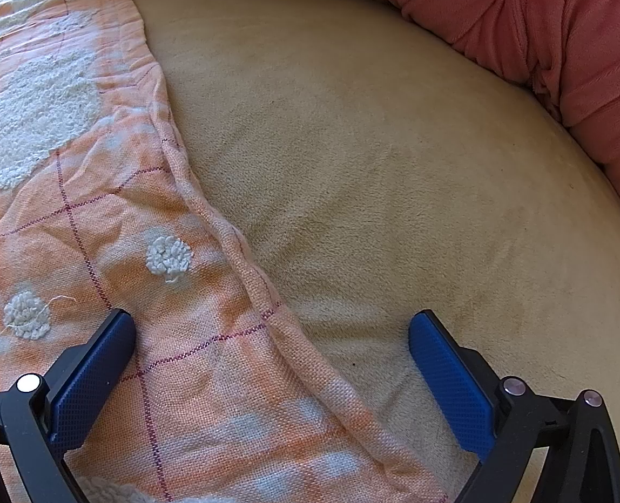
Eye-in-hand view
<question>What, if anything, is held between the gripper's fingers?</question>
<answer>The gripper isn't holding anything between its fingers.</answer>
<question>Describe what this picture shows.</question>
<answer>A black gripper with blue finger pads is above a tan, suede-like surface partly covered by an orange checked cloth with white tufted patches, with reddish fabric in the upper right corner.</answer>
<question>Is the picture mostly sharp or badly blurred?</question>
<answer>Mostly sharp</answer>
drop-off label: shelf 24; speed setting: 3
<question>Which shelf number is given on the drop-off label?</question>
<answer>Shelf 24</answer>
<question>Check the photo: how much farther is pixel (x=520, y=63) than the sheet at pixel (x=377, y=149)?</question>
<answer>about 6.2 cm</answer>
